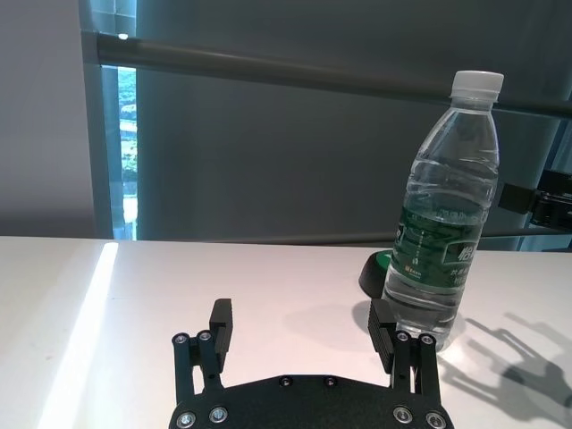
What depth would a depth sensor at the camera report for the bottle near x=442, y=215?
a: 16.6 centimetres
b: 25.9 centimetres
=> b
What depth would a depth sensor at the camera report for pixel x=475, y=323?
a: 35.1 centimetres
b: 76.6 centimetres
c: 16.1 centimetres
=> a
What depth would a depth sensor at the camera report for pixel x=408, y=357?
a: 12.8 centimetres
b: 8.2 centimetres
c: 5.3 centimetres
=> a
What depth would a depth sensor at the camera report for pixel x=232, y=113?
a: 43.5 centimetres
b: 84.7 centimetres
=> b
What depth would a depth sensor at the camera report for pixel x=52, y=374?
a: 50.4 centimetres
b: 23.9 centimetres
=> b
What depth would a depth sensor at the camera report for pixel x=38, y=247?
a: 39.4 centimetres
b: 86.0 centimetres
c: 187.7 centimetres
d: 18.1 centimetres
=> a
